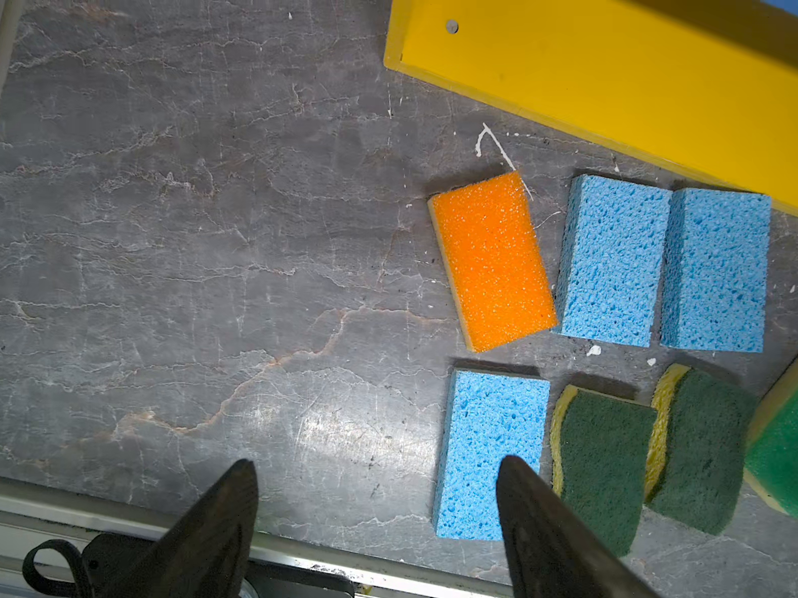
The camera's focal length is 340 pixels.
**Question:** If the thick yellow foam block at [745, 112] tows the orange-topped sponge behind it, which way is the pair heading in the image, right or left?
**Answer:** right

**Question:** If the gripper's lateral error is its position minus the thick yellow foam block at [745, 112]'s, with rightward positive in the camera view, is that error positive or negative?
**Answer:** negative

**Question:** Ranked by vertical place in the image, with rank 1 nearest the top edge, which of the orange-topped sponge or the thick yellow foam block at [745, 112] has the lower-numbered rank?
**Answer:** the thick yellow foam block

